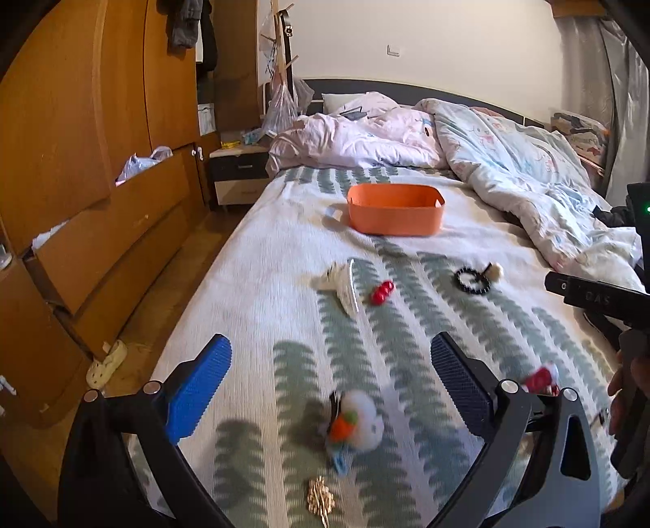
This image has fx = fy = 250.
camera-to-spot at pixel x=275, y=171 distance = 98.5 cm
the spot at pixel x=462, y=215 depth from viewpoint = 57.0 cm
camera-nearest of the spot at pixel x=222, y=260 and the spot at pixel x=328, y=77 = the spot at pixel x=222, y=260
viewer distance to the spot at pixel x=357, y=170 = 85.2 cm
